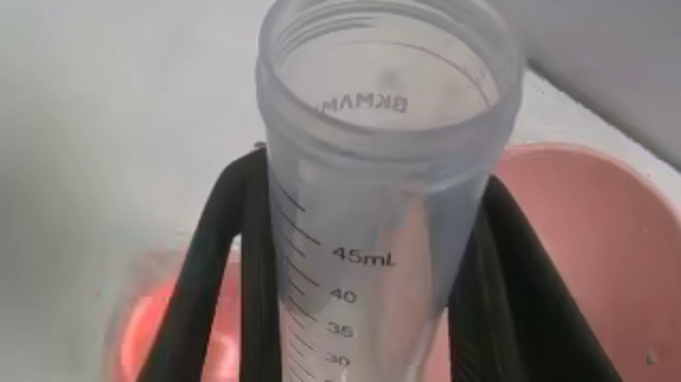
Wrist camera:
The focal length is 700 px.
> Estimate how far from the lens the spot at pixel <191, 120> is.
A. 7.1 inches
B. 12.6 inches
B
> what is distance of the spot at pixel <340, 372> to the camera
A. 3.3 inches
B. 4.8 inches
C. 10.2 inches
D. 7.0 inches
B
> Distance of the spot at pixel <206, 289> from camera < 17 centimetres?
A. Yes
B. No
A
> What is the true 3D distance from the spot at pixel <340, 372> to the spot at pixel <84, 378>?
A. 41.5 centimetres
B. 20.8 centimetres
B
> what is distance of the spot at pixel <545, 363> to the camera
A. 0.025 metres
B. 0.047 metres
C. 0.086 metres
C
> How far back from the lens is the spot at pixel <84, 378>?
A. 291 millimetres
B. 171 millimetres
A
